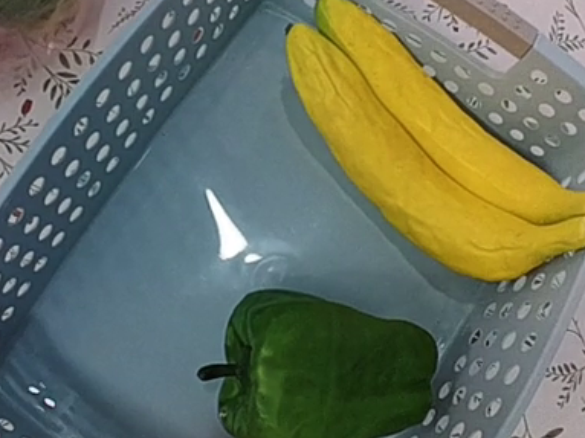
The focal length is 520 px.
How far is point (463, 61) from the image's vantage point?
24.1cm

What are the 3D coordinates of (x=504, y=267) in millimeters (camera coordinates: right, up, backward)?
(94, -21, -218)

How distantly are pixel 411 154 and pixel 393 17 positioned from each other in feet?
0.228

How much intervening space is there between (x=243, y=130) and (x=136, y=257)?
8.6 cm

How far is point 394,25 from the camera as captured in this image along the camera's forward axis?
0.247 metres

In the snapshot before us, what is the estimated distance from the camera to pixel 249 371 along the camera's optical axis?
19.1 cm

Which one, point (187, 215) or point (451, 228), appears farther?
point (187, 215)

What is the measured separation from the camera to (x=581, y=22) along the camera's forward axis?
0.315 meters

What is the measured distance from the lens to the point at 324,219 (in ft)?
0.872

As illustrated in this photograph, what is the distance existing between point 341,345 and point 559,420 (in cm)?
16.8

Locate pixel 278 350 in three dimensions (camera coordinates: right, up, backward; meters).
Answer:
(-0.004, -0.048, -0.186)

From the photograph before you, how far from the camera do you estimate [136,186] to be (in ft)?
0.849

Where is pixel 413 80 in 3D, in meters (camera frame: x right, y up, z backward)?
(0.060, 0.067, -0.245)

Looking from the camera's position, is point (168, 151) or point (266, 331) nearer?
point (266, 331)

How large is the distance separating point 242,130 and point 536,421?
23.0cm

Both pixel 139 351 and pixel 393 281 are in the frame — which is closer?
pixel 139 351

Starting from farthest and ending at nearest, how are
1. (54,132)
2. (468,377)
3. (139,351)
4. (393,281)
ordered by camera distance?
(393,281) > (139,351) > (468,377) > (54,132)

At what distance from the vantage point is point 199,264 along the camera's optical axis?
254mm

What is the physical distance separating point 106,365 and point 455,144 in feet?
0.665

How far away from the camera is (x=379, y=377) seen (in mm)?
195

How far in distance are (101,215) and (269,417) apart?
0.449 ft

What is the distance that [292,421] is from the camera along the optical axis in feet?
0.601

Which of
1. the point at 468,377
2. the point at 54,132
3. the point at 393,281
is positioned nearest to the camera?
the point at 54,132
